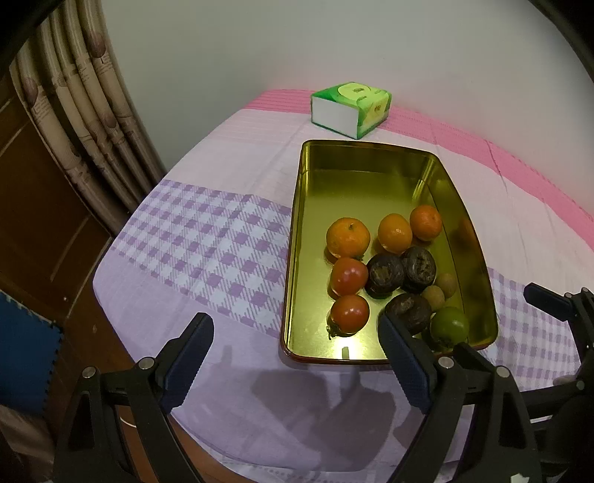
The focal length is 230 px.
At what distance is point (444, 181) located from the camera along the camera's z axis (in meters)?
0.22

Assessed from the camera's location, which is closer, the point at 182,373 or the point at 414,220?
the point at 182,373

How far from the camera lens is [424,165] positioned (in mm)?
249

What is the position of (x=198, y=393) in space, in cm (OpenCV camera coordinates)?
(-8.4, 12.2, 16.0)

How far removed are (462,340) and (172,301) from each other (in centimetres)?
27.1

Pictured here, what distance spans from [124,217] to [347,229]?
1.09 metres

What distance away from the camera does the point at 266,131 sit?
35.7 cm

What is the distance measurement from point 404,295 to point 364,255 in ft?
0.19

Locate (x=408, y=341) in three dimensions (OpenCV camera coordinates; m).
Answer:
(0.047, 0.037, 0.083)

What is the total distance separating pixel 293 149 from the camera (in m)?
0.32

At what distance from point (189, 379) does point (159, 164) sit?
3.851 feet

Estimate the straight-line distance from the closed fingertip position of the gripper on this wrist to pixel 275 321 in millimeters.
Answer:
69

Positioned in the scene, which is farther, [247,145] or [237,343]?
[247,145]

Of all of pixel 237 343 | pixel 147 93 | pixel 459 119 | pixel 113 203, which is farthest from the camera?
pixel 113 203

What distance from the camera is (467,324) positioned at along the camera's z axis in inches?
5.74

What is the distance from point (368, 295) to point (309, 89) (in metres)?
0.53

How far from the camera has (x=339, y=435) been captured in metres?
0.14

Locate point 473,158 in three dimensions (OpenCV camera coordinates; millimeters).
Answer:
(341, -183, 314)

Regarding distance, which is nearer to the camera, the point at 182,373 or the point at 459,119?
the point at 182,373

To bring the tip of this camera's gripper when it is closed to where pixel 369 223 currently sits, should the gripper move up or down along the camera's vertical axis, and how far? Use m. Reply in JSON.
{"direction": "up", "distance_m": 0.068}

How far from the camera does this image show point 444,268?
0.678ft

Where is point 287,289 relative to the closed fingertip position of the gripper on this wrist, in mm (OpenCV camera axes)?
(-5, -10, 26)

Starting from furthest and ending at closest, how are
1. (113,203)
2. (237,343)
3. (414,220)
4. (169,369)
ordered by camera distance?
1. (113,203)
2. (414,220)
3. (237,343)
4. (169,369)

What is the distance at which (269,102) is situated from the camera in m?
0.44

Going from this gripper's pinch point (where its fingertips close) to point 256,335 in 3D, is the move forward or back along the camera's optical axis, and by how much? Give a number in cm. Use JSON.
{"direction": "forward", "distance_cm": 5.6}

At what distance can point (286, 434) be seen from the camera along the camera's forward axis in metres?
0.14

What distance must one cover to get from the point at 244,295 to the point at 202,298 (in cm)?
4.3
